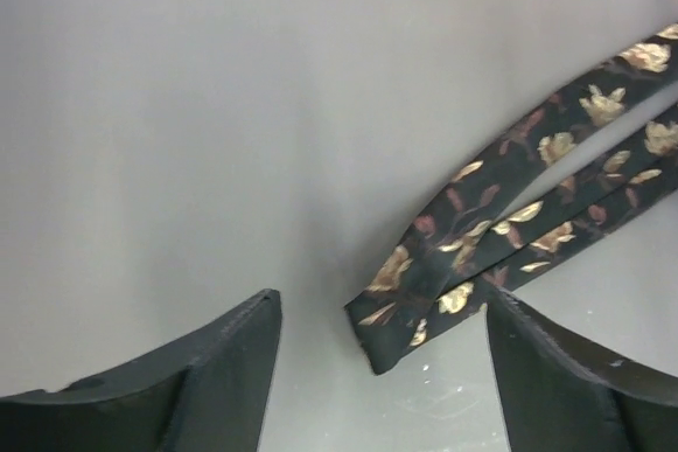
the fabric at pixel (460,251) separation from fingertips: 8.1 cm.
